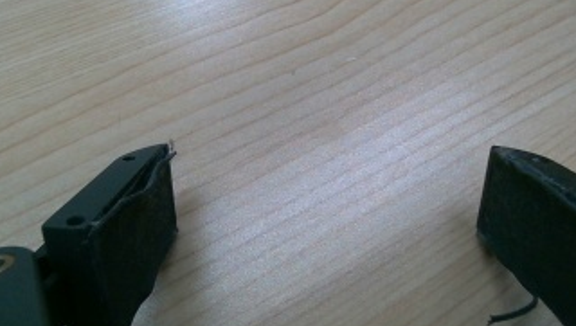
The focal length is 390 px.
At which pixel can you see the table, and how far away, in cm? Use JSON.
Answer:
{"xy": [339, 62], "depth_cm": 15.8}

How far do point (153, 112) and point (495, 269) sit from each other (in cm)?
13.1

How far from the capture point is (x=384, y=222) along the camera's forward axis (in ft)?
0.425

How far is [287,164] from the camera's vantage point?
13.9cm

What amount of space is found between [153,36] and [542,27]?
0.166 metres

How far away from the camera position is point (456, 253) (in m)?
0.125

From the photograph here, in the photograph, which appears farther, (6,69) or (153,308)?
(6,69)

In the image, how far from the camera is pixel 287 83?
0.154 m

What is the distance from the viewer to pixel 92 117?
5.80 inches

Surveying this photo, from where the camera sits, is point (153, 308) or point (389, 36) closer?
point (153, 308)

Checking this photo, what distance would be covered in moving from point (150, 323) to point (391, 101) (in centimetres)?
11.3

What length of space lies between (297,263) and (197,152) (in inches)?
2.11

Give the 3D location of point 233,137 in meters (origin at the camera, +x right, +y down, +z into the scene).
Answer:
(-0.020, -0.009, 0.143)

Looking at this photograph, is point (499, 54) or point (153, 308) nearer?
point (153, 308)

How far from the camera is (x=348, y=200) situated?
133mm

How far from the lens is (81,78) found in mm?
156

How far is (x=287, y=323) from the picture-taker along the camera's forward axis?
0.116m

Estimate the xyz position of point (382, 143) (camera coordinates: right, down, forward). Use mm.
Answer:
(34, -7, 142)
